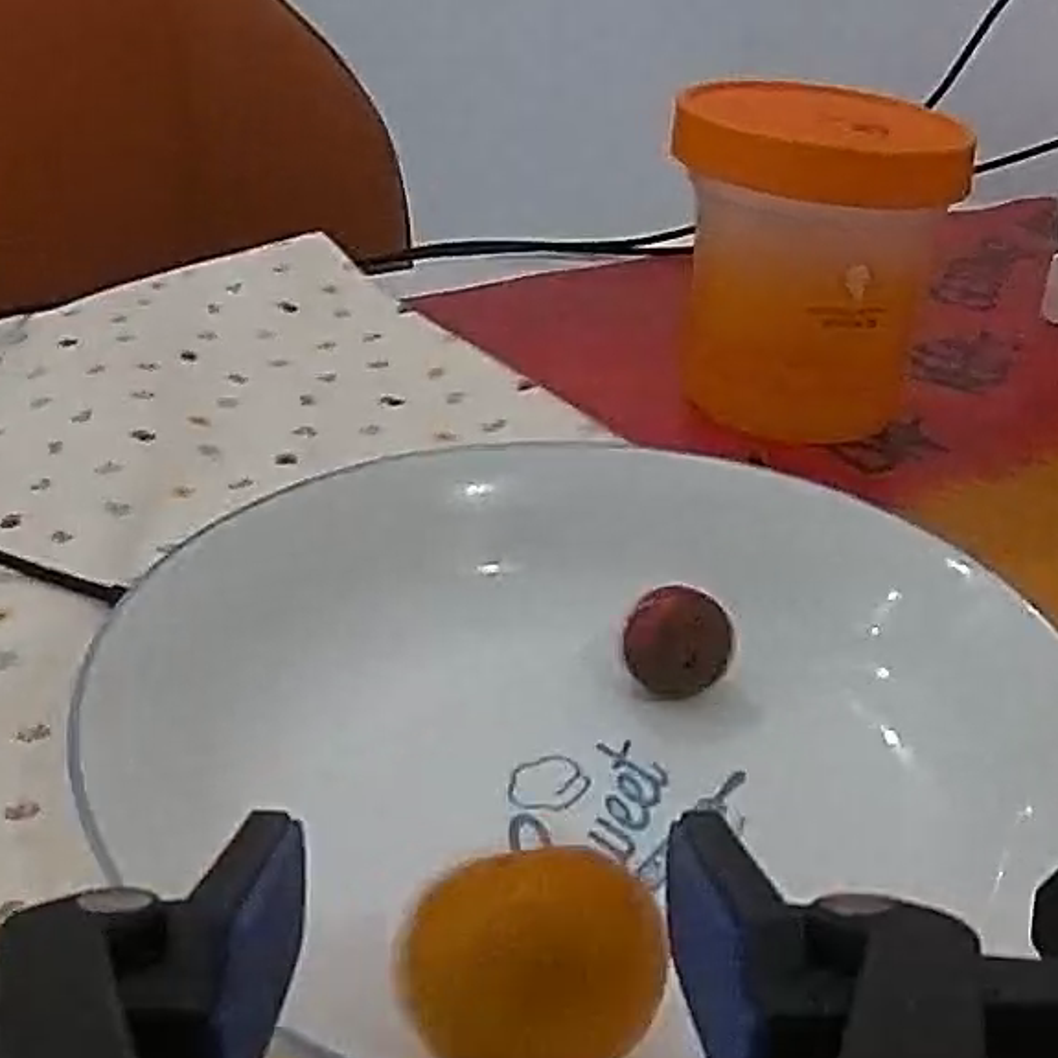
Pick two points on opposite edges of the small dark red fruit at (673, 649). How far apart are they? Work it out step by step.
Actual span ~ 2.6 cm
Edge pixels: (651, 695), (702, 593)
Apparent span = sqrt((702 - 651)**2 + (695 - 593)**2) = 114 px
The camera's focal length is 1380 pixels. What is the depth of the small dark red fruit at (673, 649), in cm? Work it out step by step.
Distance from the camera = focal length * actual span / apparent span = 1380 * 2.6 / 114 = 31.5 cm
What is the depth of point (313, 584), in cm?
31.1
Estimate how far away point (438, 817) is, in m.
0.275
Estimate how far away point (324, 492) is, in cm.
32.6
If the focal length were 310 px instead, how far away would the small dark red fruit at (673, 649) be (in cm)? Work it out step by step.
Distance from the camera = focal length * actual span / apparent span = 310 * 2.6 / 114 = 7.1 cm
